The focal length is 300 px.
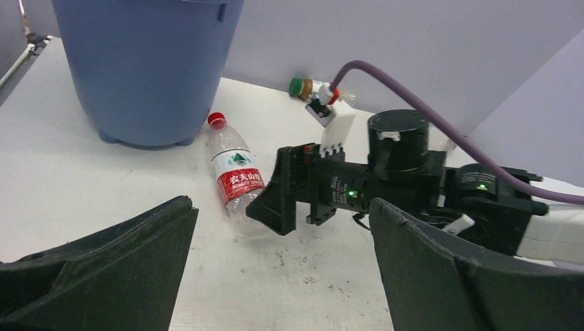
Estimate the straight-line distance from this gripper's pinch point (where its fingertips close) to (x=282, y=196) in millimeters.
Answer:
183

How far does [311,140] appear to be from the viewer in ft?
2.171

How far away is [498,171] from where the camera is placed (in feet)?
0.863

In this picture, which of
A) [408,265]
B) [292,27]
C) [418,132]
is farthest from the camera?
[292,27]

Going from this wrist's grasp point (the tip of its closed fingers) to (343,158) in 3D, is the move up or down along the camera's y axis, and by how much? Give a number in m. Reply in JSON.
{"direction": "up", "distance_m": 0.030}

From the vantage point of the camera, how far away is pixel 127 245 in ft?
0.293

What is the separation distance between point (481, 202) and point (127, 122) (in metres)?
0.444

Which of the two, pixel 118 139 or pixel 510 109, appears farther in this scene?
pixel 510 109

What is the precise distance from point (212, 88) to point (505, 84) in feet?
2.763

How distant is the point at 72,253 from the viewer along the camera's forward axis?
76mm

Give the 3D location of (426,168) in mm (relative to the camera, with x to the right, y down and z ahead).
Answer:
(127, -1, 277)

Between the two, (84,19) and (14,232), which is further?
(14,232)

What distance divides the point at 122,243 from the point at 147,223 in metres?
0.017

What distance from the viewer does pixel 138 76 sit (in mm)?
364

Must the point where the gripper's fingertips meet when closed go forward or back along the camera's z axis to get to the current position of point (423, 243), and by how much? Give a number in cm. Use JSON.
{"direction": "back", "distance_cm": 6.2}

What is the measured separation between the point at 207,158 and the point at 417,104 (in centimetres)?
36.4

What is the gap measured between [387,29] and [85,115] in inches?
24.81

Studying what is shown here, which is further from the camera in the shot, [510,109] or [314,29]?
[510,109]

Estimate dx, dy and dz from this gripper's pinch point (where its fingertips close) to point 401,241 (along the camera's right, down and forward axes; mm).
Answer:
(45, 9, -44)

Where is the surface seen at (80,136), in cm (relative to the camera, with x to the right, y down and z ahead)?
(-32.7, -5.2, 46.0)

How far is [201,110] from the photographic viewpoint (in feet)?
1.554

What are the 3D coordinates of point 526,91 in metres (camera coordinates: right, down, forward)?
(0.675, -0.222, 0.841)

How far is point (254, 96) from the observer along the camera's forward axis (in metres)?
0.689

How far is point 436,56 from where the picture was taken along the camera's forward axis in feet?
2.442

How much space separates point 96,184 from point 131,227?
39.0cm

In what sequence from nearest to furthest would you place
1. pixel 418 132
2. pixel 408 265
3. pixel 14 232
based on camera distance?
1. pixel 408 265
2. pixel 418 132
3. pixel 14 232

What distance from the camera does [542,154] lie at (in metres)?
0.785
